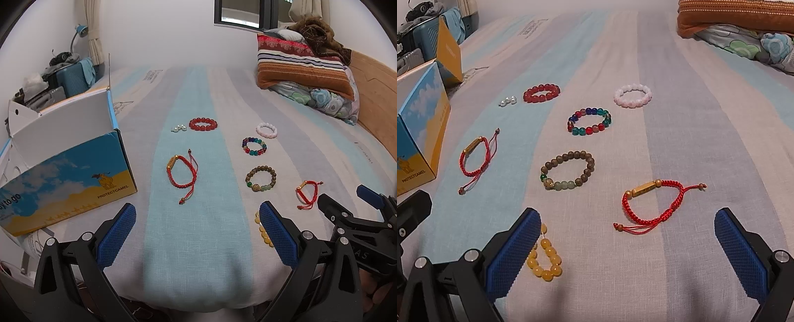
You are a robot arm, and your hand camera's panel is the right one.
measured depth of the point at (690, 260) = 0.169 meters
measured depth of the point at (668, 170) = 0.244 meters
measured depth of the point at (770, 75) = 0.473 meters
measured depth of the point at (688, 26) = 0.694 meters
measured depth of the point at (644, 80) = 0.421 meters
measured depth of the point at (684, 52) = 0.591 meters
